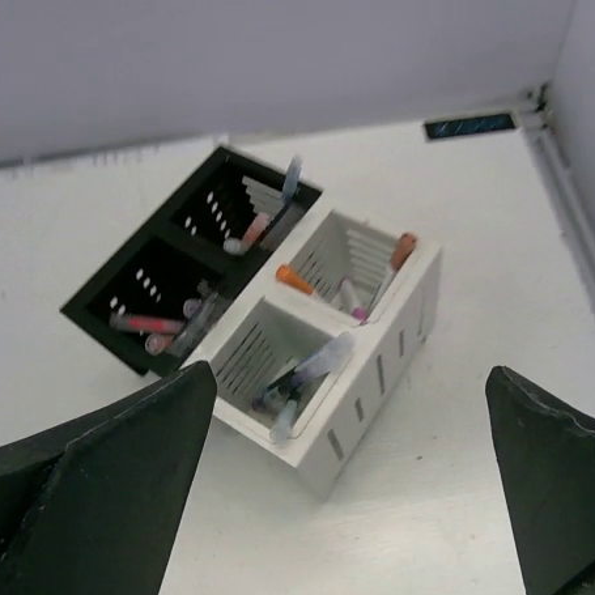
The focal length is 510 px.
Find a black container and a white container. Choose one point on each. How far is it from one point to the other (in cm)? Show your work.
Black container: at (170, 262), depth: about 42.1 cm
White container: at (272, 326), depth: about 39.5 cm
Difference across the image: about 10.4 cm
Depth difference = 42.1 - 39.5 = 2.6 cm
Straight-line distance = sqrt(difference across the image^2 + depth difference^2) = sqrt(10.4^2 + 2.6^2) = 10.7 cm
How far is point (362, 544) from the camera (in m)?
0.405
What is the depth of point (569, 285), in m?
0.504
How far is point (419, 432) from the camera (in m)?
0.444
